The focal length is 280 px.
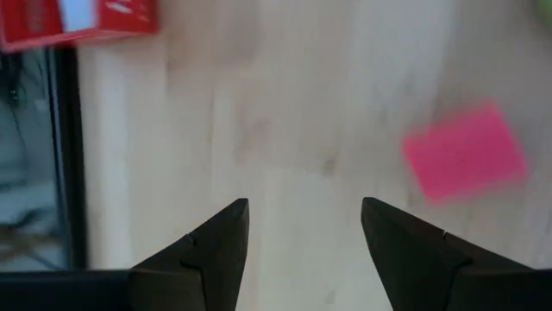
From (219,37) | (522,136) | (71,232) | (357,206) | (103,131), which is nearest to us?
(522,136)

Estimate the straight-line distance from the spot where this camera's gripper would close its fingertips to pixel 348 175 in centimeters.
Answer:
7.3

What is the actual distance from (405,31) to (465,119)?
0.182 ft

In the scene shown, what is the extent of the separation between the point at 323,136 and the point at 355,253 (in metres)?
0.078

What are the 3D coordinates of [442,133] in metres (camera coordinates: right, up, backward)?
(0.083, 0.013, -0.142)

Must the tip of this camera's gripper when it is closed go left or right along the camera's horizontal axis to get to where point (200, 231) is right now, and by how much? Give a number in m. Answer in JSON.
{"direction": "left", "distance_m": 0.031}

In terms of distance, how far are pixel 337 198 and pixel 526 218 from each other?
3.77 inches

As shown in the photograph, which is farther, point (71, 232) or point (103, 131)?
point (71, 232)

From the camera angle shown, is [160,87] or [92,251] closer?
[160,87]

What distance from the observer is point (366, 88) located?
0.161 m

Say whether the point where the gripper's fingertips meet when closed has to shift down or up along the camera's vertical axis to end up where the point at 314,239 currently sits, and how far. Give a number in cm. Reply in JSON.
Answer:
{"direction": "down", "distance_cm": 3.6}

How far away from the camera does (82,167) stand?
28.3cm

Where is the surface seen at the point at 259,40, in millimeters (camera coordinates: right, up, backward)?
(-13, 77, -183)

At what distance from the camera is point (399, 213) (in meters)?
0.087

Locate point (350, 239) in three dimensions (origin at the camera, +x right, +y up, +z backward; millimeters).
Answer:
(47, -52, -180)

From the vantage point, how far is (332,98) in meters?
0.170

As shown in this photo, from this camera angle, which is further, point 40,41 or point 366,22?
point 40,41

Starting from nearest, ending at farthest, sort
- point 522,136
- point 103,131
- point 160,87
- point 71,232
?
point 522,136 < point 160,87 < point 103,131 < point 71,232

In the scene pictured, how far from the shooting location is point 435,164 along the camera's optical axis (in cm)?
13.9

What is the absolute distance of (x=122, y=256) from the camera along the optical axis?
11.16 inches

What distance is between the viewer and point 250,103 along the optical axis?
193 mm

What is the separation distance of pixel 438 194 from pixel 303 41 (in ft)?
0.379

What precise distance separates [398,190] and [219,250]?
0.125 meters

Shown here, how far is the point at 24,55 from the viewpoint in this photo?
26.8 cm

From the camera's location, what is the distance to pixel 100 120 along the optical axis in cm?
26.4

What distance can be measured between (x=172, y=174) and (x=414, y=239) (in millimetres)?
206

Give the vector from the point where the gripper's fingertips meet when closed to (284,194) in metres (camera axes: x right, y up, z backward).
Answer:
(-0.006, -0.006, -0.085)
